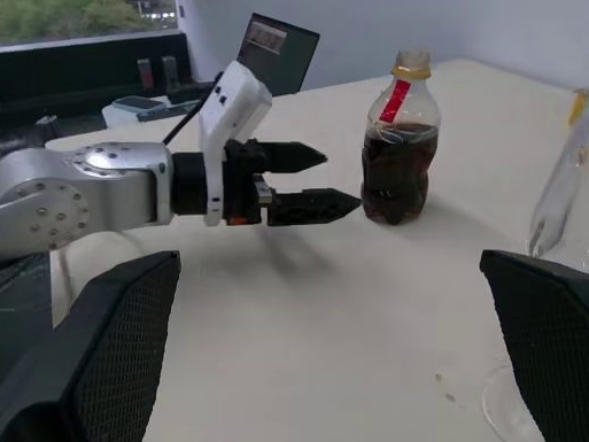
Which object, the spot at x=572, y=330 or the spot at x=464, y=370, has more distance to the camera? The spot at x=464, y=370.
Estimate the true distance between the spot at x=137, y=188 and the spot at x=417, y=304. Approx. 212 mm.
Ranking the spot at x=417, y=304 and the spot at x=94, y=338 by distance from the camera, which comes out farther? The spot at x=417, y=304.
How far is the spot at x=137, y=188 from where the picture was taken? Approx. 306 mm.
